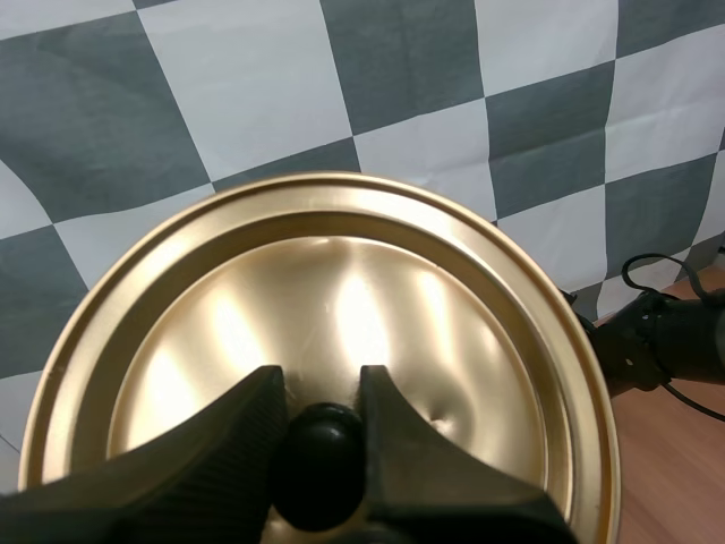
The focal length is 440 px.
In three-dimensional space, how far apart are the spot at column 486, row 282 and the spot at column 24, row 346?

0.521 meters

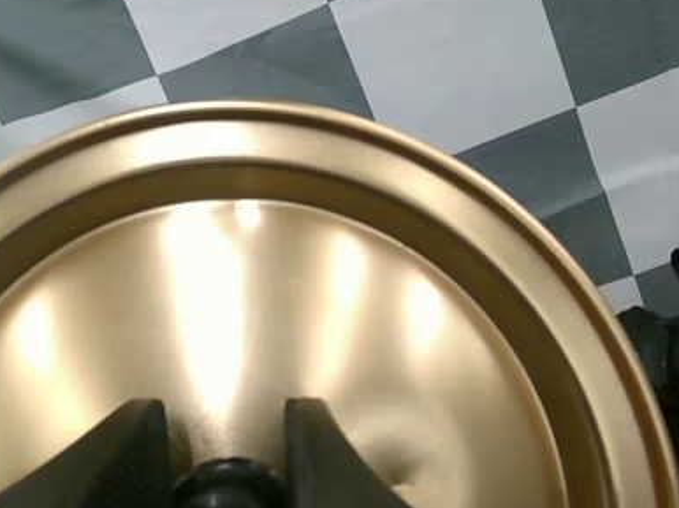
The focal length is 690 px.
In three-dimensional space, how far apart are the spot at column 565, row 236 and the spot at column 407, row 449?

0.502 meters

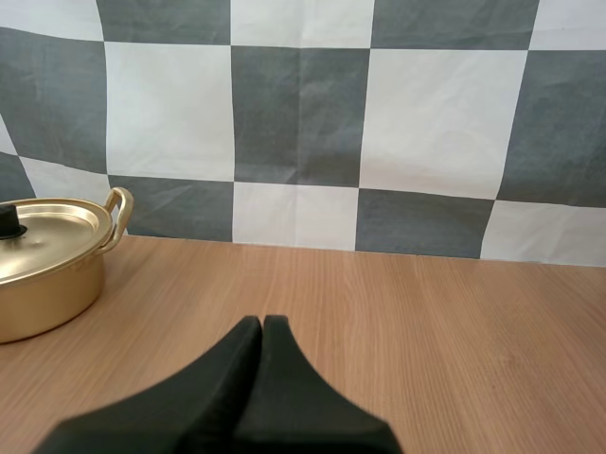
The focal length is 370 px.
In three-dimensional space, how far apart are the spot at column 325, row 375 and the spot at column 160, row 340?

0.146 meters

